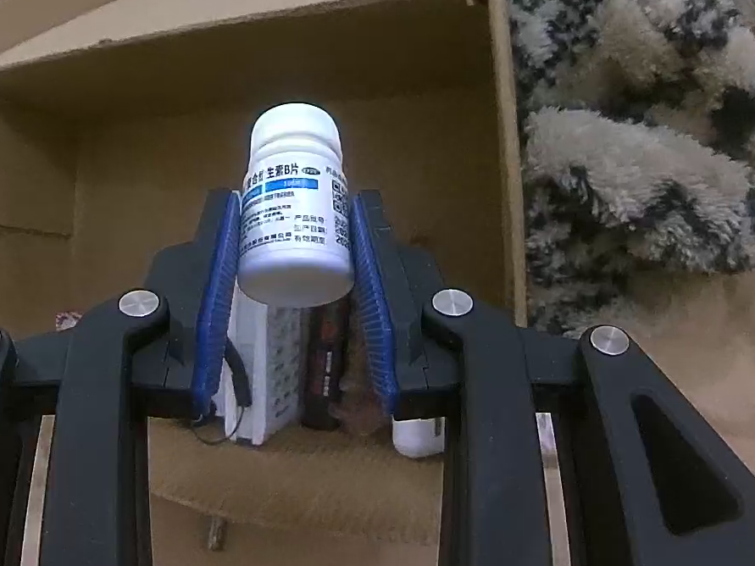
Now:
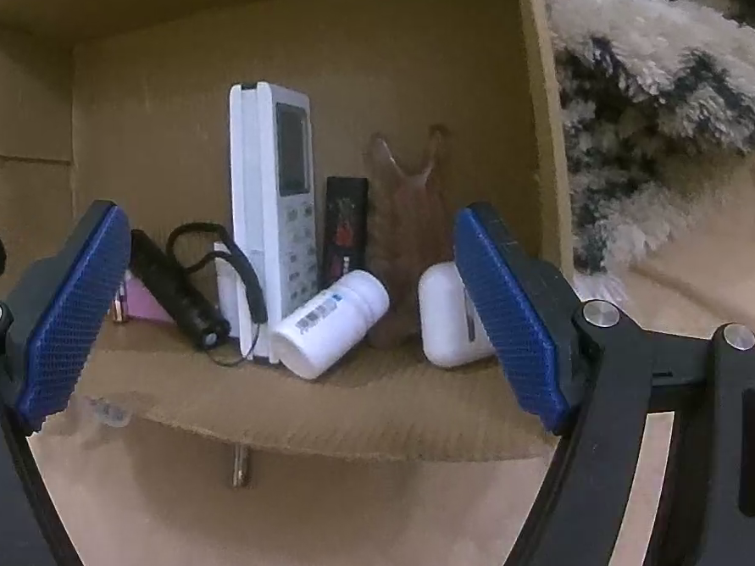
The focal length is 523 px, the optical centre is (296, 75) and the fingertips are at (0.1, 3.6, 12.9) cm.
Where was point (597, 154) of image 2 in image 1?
[570, 270]
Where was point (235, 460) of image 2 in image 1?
[211, 528]
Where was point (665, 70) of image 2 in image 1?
[636, 199]
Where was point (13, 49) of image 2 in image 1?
[23, 126]
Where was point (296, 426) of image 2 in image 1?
[270, 500]
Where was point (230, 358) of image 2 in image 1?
[215, 437]
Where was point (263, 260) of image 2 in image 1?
[253, 351]
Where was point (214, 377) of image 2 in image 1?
[199, 452]
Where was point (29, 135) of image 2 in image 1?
[32, 207]
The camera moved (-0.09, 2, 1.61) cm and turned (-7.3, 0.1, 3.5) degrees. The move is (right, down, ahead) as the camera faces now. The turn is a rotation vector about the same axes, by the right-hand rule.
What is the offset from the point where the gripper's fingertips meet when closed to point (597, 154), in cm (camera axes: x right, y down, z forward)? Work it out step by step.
Same point in image 1: (570, 270)
Lens distortion: too large to triangulate
Depth by eye ≈ 19.3 cm
Right of the camera ≈ 12.7 cm
Down from the camera ≈ 3.3 cm
Offset = (right, down, depth) − fingertips = (12.7, 3.3, 19.3) − (0.1, 3.6, 12.9) = (12.6, -0.3, 6.4) cm
Is that point where the fingertips would close? no
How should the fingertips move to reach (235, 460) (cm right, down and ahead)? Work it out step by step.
Same point in image 1: (211, 528)
Lens distortion: too large to triangulate
Depth by eye ≈ 20.8 cm
Right of the camera ≈ -3.0 cm
Down from the camera ≈ 19.2 cm
Offset = (right, down, depth) − fingertips = (-3.0, 19.2, 20.8) − (0.1, 3.6, 12.9) = (-3.1, 15.6, 7.9) cm
Is that point where the fingertips would close? no
